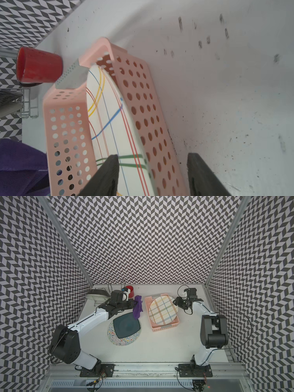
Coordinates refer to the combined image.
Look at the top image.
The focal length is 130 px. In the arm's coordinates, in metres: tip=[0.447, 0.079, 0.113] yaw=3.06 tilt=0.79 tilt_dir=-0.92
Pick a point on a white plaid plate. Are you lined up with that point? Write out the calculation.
White plaid plate: at (110, 123)
Going straight down, the gripper lands at: (143, 157)
Offset right in the picture: about -0.061 m
Offset up in the picture: about 0.012 m
Picture right, in the arm's axes = (cos(yaw), sin(yaw)) = (cos(3.06), sin(3.06)) = (-0.997, 0.082)
Picture up, in the arm's axes = (-sin(yaw), cos(yaw)) = (-0.082, -0.997)
Move = offset right * picture right + offset up * picture up = -0.061 * (-0.997, 0.082) + 0.012 * (-0.082, -0.997) = (0.060, -0.017) m
New position = tip + move = (0.447, 0.079) + (0.060, -0.017) = (0.507, 0.062) m
Length of the move = sqrt(0.060^2 + (-0.017)^2) = 0.062 m
Lined up (within 0.02 m)? 0.062 >= 0.02, so no
